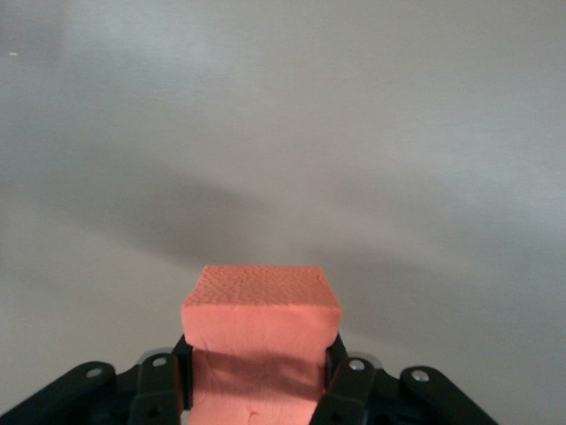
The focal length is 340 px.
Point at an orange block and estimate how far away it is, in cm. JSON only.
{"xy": [260, 323], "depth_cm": 12.7}
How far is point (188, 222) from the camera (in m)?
0.295
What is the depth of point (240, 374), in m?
0.129
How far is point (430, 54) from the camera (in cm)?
24.5
